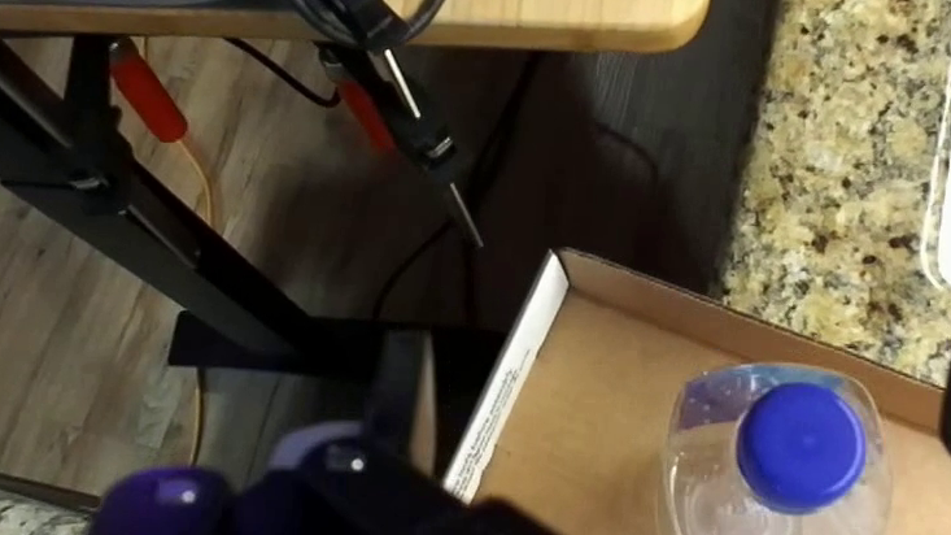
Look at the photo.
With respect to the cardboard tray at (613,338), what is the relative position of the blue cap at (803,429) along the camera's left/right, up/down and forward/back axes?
2.8 centimeters to the right, 1.0 centimeters down, 19.6 centimeters back

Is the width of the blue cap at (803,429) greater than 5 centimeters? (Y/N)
N

